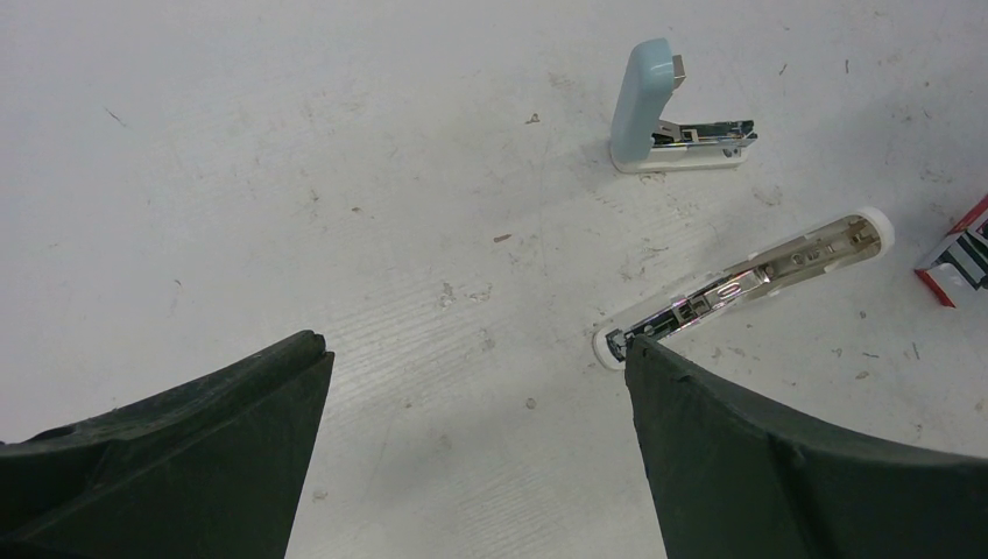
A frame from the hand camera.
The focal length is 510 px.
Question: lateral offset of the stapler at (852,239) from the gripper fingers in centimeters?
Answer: right: 18.8

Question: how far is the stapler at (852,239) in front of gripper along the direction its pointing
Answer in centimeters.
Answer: 10.0

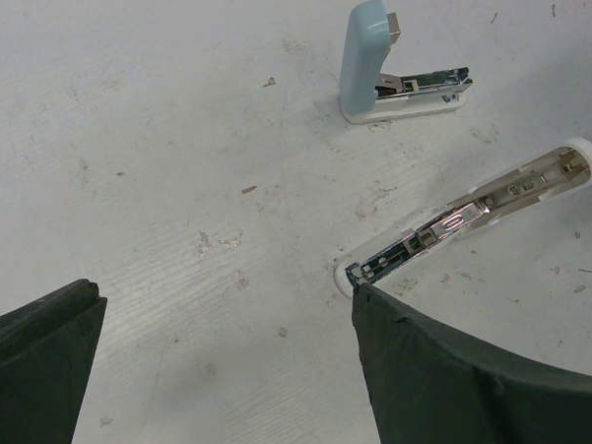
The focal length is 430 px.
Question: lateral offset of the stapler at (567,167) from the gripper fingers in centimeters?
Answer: right: 18.7

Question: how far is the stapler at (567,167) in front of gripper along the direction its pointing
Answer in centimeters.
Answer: 10.1

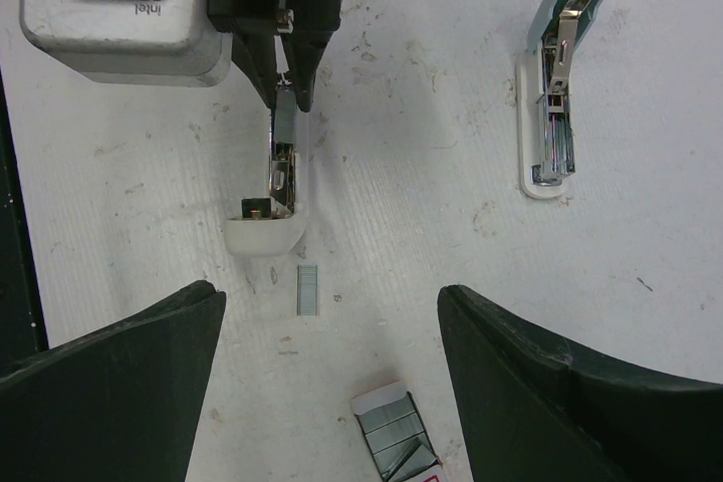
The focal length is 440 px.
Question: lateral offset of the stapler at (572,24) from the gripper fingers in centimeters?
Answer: right: 14.5

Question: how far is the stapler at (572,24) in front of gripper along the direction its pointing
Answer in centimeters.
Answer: 18.4

